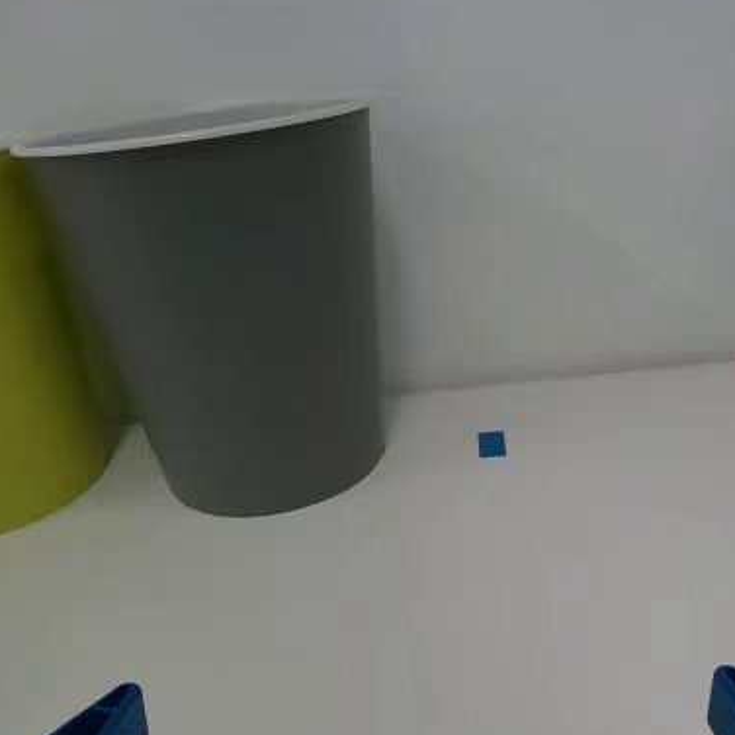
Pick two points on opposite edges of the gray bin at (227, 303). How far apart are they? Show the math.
Real span: about 29.4 cm
Edge pixels: (189, 113), (239, 517)
Span in pixels = sqrt((239 - 189)^2 + (517 - 113)^2) = 407 px
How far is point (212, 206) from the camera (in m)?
0.40
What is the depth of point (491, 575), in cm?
41.7
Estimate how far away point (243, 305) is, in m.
0.43
